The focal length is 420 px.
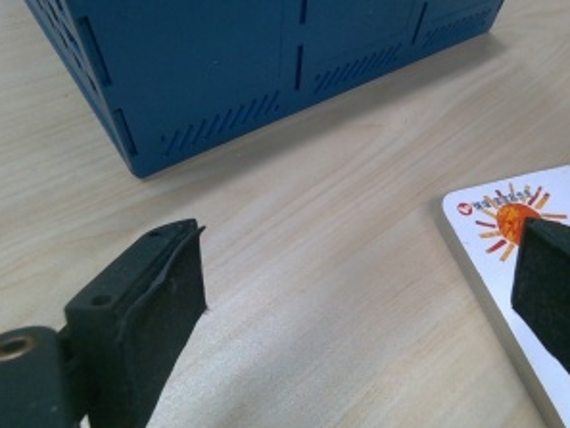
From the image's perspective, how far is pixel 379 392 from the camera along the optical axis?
0.478 feet

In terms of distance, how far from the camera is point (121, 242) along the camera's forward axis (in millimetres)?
174

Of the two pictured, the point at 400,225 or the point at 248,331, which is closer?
the point at 248,331

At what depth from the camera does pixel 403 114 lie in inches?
8.91

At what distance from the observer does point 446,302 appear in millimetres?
166

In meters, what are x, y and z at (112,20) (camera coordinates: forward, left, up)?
(0.131, 0.052, 0.059)

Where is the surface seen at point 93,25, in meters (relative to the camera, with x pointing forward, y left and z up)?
(0.129, 0.057, 0.056)

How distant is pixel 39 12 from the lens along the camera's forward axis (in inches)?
8.29

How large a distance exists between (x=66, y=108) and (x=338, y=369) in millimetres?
178

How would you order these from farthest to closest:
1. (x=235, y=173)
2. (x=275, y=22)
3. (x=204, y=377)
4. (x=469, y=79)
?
(x=469, y=79), (x=235, y=173), (x=275, y=22), (x=204, y=377)

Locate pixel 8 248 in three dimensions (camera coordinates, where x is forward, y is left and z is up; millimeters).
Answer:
(170, 107, -14)

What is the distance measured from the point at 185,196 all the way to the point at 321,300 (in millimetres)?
75

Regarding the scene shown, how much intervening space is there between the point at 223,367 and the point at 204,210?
0.222ft

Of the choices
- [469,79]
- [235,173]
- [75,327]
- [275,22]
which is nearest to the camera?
[75,327]

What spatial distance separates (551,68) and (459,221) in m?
0.164

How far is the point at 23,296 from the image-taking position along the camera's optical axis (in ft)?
0.525

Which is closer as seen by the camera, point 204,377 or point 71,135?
point 204,377

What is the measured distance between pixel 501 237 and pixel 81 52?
0.175 m

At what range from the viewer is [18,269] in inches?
6.52

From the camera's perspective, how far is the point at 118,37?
0.136 meters

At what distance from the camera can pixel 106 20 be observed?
0.130 m

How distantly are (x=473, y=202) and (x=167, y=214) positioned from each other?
0.441 feet

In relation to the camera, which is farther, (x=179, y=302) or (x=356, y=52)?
(x=356, y=52)
